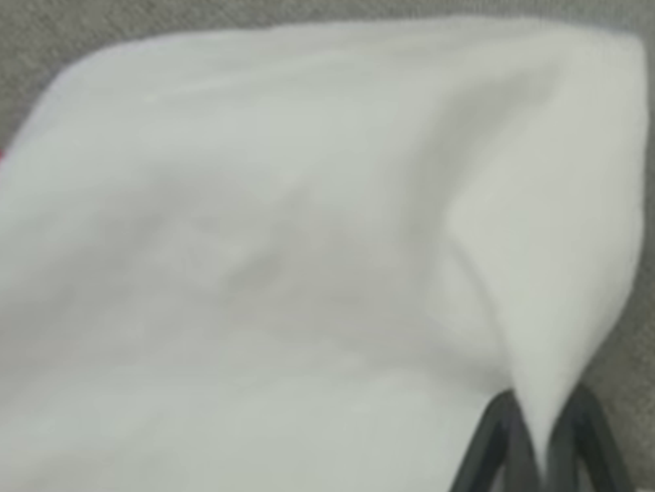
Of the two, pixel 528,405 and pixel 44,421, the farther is pixel 44,421.
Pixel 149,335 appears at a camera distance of 4.2 inches.
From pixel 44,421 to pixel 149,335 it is 0.7 inches.
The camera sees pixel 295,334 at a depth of 4.0 inches.
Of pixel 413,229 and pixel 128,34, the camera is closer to pixel 413,229.
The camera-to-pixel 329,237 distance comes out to 3.8 inches.
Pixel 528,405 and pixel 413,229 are 1.0 inches apart.
